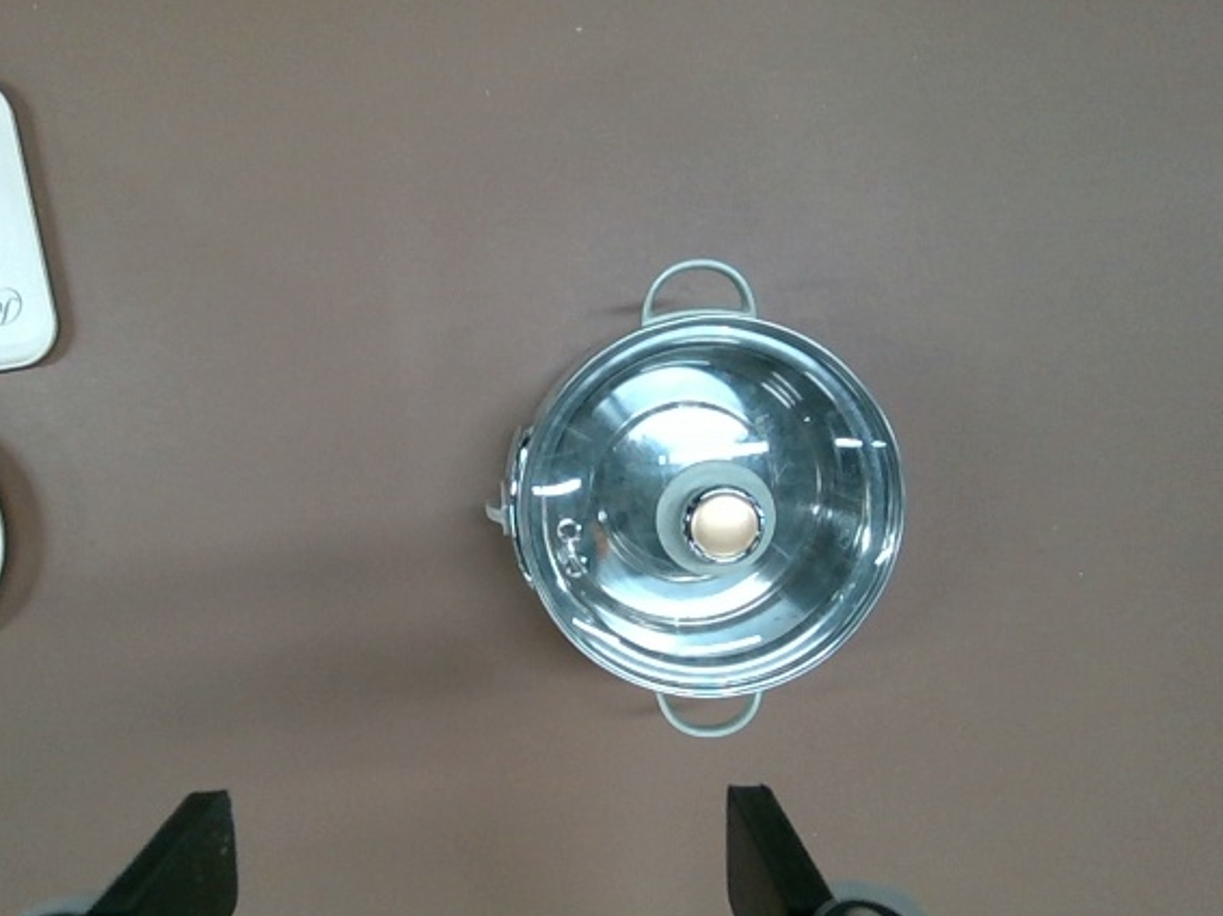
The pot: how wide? 0.246m
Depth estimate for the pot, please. 0.473m
